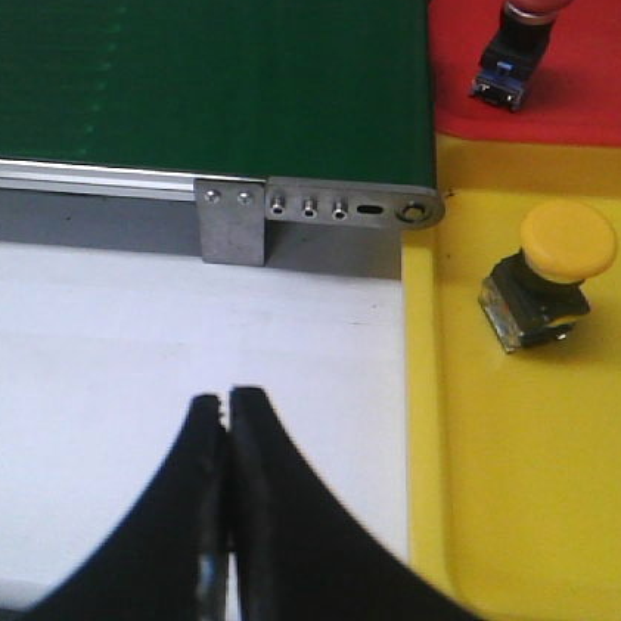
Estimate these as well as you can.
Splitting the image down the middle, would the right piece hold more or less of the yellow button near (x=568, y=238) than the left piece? More.
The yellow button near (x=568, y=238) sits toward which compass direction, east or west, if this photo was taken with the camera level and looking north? East.
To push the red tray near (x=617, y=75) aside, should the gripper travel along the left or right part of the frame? Right.
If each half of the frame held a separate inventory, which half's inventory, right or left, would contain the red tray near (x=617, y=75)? Right.
